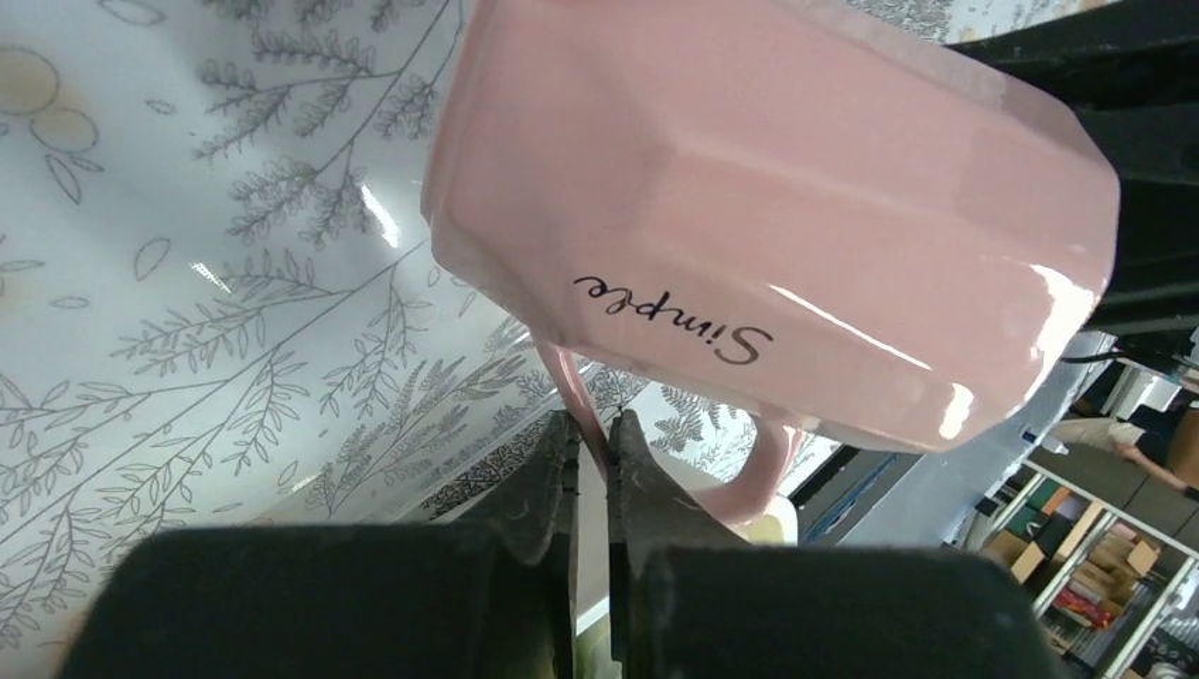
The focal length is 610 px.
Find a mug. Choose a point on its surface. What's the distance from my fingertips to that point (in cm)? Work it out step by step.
Where the fingertips would meet: at (593, 423), depth ~ 14.9 cm
Mug: at (792, 212), depth ~ 8.9 cm
Ahead = object depth - fingertip depth = 8.9 - 14.9 = -6.0 cm
Right of the fingertips ~ 3.0 cm
Down from the fingertips ~ -3.8 cm
Straight-line distance = sqrt(ahead**2 + right**2 + down**2) = sqrt((-6.0)**2 + 3.0**2 + (-3.8)**2) = 7.7 cm
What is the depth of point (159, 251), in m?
0.138
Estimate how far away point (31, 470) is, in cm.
14.3
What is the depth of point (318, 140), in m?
0.148
